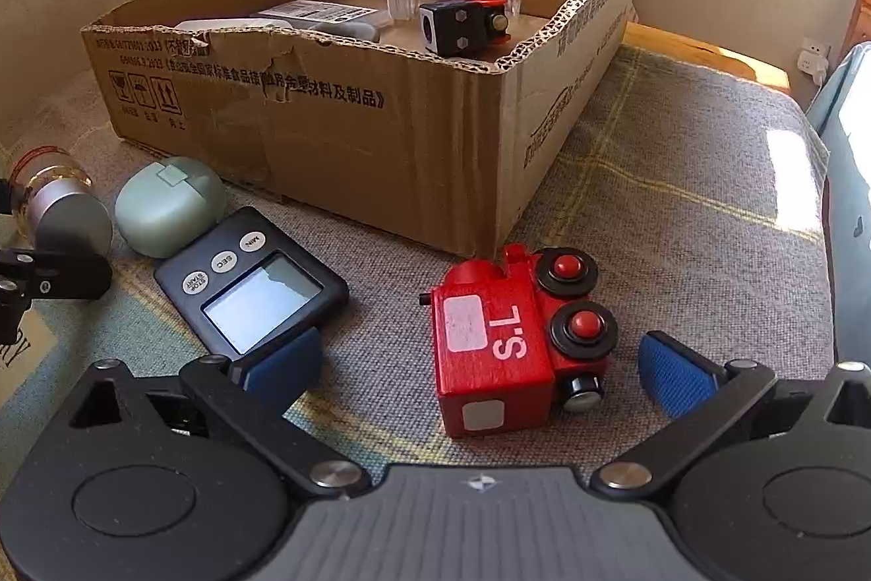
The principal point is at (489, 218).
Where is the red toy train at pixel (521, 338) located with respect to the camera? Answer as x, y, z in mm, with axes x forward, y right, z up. 124, 11, -31
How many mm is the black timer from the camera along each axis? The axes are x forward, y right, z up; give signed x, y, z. 157, -81, -25
